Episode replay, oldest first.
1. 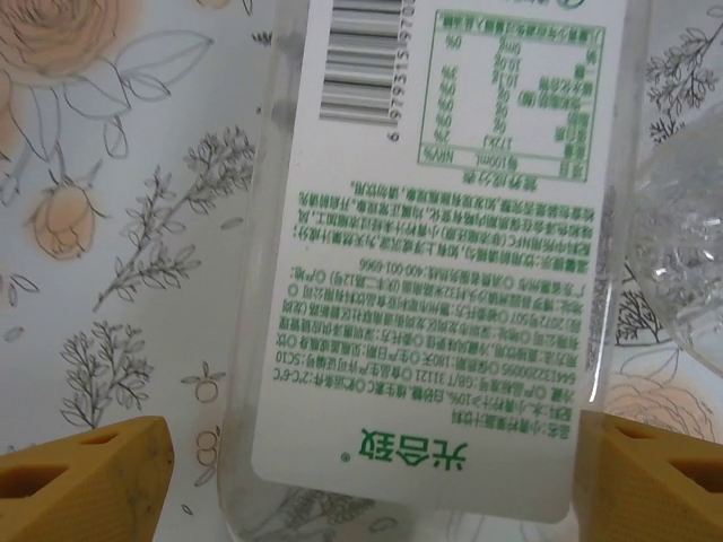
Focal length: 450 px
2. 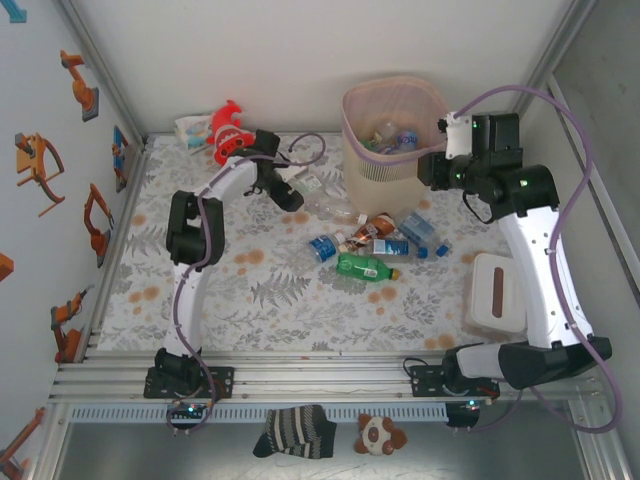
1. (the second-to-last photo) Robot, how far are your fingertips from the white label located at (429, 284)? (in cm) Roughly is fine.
4 cm.
